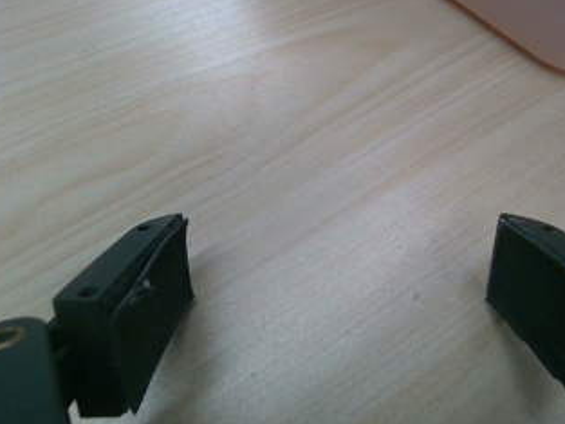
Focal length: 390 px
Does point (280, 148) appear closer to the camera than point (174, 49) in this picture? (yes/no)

Yes.

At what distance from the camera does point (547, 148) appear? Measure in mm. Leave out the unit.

130

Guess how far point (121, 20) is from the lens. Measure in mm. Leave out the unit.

171

